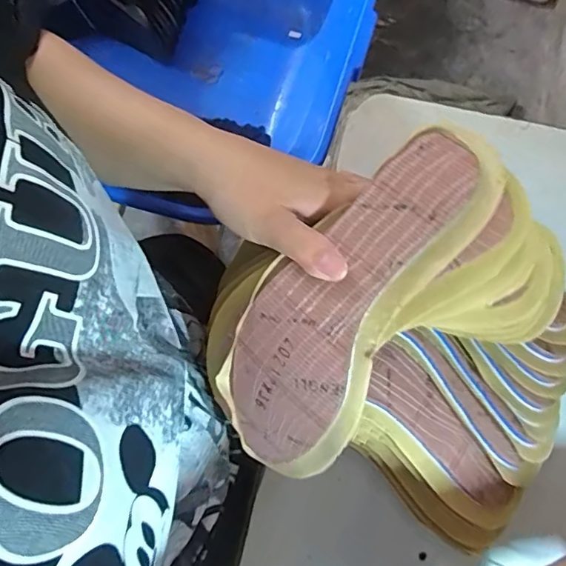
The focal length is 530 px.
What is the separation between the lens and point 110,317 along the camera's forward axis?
263 mm

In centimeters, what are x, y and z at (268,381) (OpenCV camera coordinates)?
(-0.9, 6.0, 32.2)

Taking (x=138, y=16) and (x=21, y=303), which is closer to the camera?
(x=21, y=303)

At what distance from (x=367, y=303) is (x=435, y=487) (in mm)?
157

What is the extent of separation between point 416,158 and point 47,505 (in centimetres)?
25.5

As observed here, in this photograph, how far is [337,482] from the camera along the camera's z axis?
1.388 ft

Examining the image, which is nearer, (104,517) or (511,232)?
(104,517)

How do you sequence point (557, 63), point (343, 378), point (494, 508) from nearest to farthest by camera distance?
point (343, 378) < point (494, 508) < point (557, 63)

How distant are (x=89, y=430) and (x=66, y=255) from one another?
0.263ft

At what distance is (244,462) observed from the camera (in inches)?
17.53

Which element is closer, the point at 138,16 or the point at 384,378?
the point at 384,378

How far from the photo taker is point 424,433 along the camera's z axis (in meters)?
0.373

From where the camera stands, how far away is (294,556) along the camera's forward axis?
16.09 inches

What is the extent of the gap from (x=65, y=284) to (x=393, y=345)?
0.242m

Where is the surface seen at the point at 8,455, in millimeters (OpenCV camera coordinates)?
(-91, 57, 175)

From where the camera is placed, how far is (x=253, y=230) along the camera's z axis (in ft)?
1.056

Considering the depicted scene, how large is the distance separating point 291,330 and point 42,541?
6.57 inches

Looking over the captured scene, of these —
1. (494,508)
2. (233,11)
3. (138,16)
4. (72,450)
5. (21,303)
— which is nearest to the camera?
(72,450)

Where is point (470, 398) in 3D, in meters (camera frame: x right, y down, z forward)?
(0.139, 0.086, 0.391)

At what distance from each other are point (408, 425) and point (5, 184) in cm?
29.1

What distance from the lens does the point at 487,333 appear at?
34.7cm

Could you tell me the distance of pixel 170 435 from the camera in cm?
26.9

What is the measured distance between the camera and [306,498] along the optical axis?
420 mm
